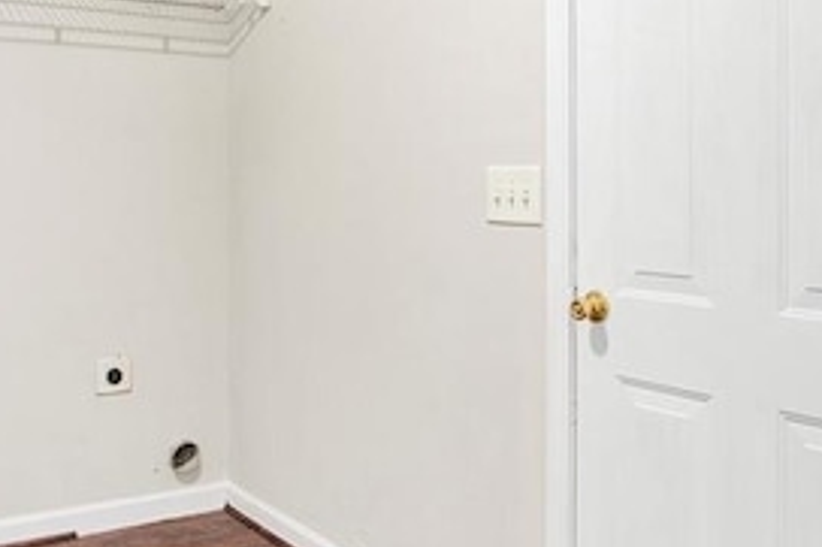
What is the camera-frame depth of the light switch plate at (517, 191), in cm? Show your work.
Opposite edges: (514, 164), (514, 226)
Actual size across the line of sight: about 13.4 cm
Size in pixels = 226 - 164 = 62 px
Focal length: about 980 px
Distance = focal length * actual size / size in pixels = 980 * 13.4 / 62 = 211.8 cm
